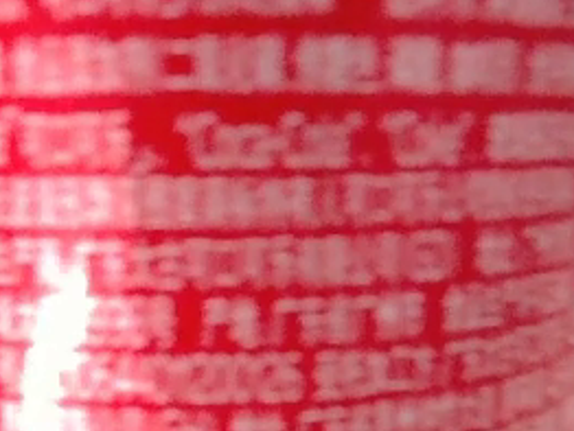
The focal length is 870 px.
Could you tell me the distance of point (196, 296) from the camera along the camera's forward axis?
47 millimetres

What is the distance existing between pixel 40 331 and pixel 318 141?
18 millimetres

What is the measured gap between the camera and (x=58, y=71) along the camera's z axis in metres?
0.04

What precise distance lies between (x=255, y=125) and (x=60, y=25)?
0.01 metres

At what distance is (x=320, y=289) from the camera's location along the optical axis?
4.8 centimetres

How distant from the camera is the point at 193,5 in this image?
0.04 m

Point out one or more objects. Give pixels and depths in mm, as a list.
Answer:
- red-labelled bottle (213, 313): 47 mm

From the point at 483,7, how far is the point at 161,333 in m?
0.03

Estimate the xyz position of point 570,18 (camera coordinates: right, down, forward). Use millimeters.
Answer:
(16, -11, 54)

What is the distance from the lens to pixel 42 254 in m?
0.05

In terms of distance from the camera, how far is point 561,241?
0.06 meters

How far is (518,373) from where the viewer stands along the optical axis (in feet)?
0.18

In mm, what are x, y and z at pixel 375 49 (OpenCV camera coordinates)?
(4, -9, 48)

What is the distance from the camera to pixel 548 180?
0.06 meters
